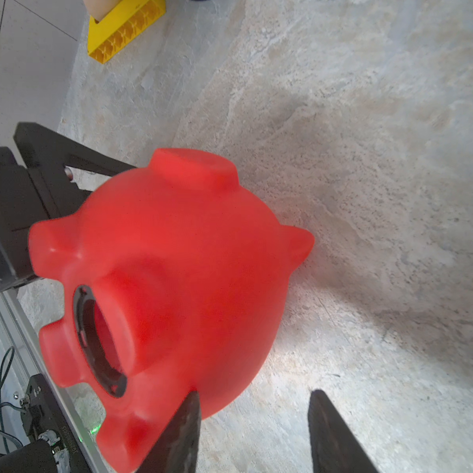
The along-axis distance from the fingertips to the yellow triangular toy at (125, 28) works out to 24 cm.
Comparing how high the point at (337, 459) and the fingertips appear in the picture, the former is lower.
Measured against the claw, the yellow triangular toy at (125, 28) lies left.
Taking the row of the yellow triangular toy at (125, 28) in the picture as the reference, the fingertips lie below it.
